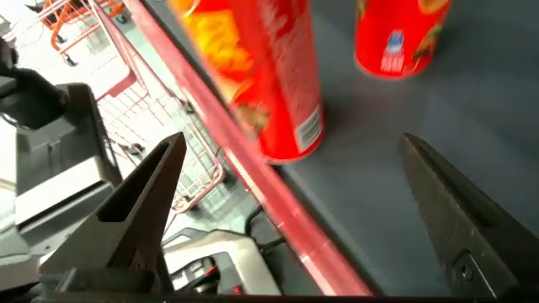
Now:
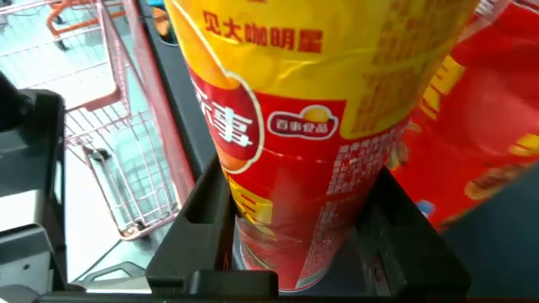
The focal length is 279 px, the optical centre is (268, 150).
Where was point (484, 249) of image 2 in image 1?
[460, 71]
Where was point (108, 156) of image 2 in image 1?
[142, 148]
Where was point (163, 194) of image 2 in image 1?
[199, 166]
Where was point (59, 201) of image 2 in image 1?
[113, 164]
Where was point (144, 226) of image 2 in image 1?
[190, 198]
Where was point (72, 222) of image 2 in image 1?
hidden
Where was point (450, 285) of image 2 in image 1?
on the gripper
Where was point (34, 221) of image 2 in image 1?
[101, 178]
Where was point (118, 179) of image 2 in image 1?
hidden
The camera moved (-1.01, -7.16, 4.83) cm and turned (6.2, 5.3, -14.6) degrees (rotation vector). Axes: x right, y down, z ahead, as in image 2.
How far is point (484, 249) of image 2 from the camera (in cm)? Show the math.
Match in image 1: (460, 71)
Lens distortion: small
Corrected for the turn = (460, 71) rotated by (-6.2, -5.3, 14.6) degrees = (431, 150)
Shift in y = 150 - 249 = -99 px
Pixels from centre = 150 - 150 = 0 px
Depth = (focal length * move down - pixels from centre * move ahead) / shift = (279 * (-7.16) - 0 * 4.83) / (-99) = (-1997.64 - 0) / (-99) = -1997.64 / (-99) = 20.2 cm
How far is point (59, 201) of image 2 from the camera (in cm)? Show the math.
Match in image 1: (113, 164)
Lens distortion: small
Corrected for the turn = (113, 164) rotated by (-6.2, -5.3, 14.6) degrees = (75, 150)
Shift in y = 150 - 201 = -51 px
Pixels from centre = 150 - 150 = 0 px
Depth = (focal length * move down - pixels from centre * move ahead) / shift = (279 * (-7.16) - 0 * 4.83) / (-51) = (-1997.64 - 0) / (-51) = -1997.64 / (-51) = 39.2 cm
